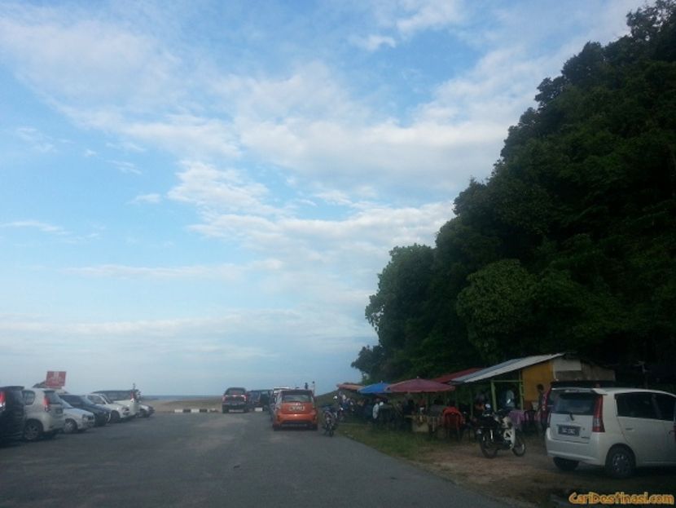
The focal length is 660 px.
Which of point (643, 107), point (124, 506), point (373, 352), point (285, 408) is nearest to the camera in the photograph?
point (124, 506)

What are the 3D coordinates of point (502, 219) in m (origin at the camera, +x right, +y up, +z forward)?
(8.55, 1.78, 34.47)

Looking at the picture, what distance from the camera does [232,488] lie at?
10867 mm

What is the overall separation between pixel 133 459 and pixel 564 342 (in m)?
17.7

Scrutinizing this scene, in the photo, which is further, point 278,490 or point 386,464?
point 386,464

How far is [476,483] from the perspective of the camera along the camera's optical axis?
39.4 feet

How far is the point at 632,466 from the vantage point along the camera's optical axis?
39.0ft

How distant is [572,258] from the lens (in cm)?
2917

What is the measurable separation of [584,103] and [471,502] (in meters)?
32.2

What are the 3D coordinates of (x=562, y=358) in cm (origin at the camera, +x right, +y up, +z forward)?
(714, -332, 2106)

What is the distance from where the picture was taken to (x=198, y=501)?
31.9 ft

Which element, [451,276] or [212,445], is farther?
[451,276]

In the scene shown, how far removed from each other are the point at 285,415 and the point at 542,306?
11617mm

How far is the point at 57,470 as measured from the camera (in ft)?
44.5

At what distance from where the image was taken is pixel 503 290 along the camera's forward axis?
30.0 m

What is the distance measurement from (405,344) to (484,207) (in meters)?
18.5

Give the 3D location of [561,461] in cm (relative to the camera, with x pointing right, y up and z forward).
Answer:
(450, -417, 1333)

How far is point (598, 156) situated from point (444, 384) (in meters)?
14.8

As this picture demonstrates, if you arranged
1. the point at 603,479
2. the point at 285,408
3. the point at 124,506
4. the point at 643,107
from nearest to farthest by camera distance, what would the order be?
the point at 124,506 → the point at 603,479 → the point at 285,408 → the point at 643,107

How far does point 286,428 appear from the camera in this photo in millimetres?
28453

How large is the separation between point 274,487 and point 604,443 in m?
5.88

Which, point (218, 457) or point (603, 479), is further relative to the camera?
point (218, 457)

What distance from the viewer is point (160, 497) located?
1002 cm
